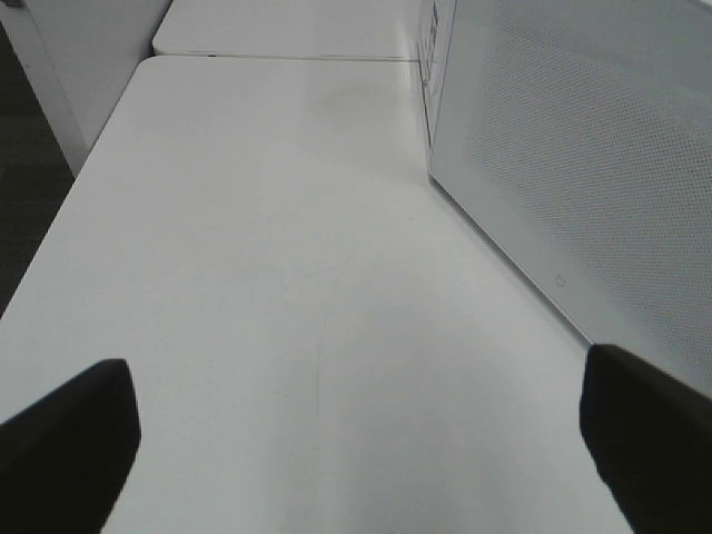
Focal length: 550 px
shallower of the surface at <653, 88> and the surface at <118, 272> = The surface at <653, 88>.
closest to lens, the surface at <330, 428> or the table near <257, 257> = The surface at <330, 428>.
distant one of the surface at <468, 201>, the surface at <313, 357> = The surface at <468, 201>.
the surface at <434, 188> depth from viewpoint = 54.4cm.
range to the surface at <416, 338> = 42.5cm.
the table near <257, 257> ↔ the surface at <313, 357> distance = 11.4cm.
